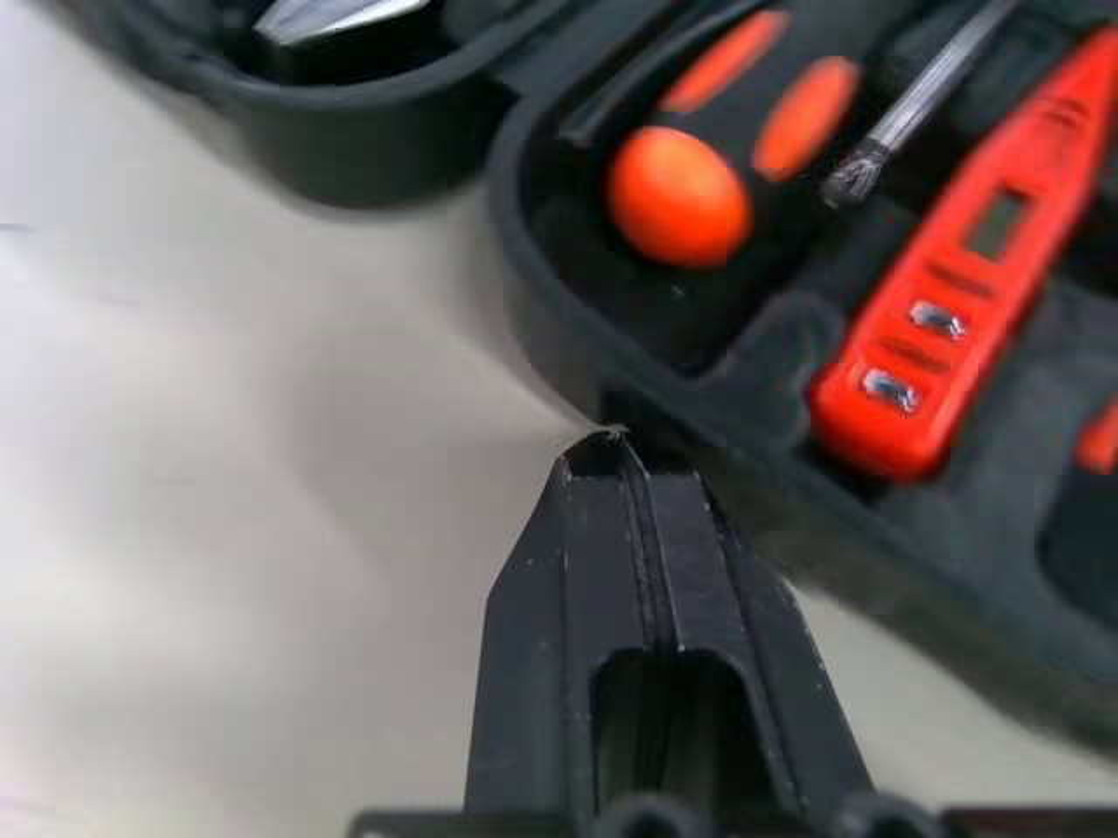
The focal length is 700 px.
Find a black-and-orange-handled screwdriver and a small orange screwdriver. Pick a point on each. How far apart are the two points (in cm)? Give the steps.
Black-and-orange-handled screwdriver: pixel (743, 133), depth ≈ 10.8 cm
Small orange screwdriver: pixel (970, 261), depth ≈ 10.6 cm
Gap across the image ≈ 4.0 cm
Depth gap = 10.8 − 10.6 = 0.2 cm
Total distance = √(gap across the image² + depth gap²) = √(4.0² + 0.2²) = 4.0 cm
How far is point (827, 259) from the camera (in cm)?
11.0
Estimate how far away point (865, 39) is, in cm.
12.0
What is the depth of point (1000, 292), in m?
0.10
